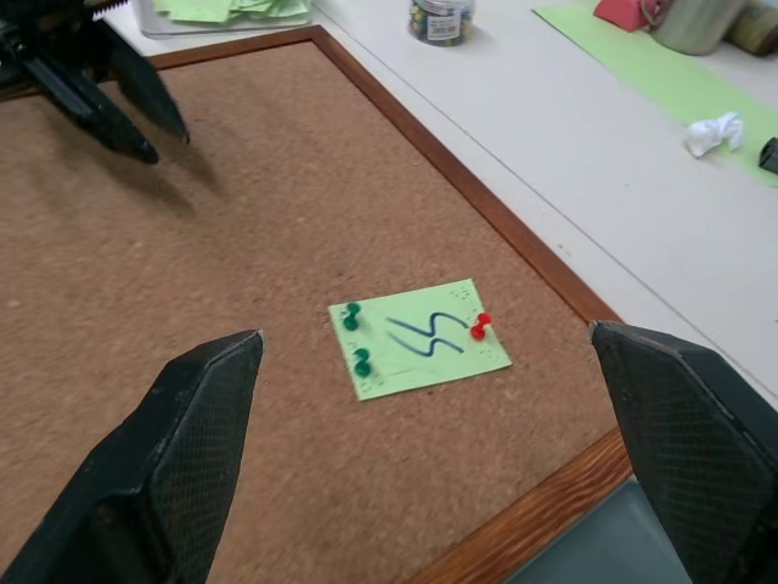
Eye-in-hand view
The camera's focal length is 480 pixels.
Question: Planning a pinch grasp on the green note at <419, 343>: how wide is it? In inches, please.
Answer: 2.6

Question: Can you tell how far the green pushpin at <353, 307> is from the camera? In inches, please.
Answer: 8.8

Question: Checking: how far is the green note at <419, 343> from the red pushpin at <484, 319>? In inches, please.
Answer: 1.3

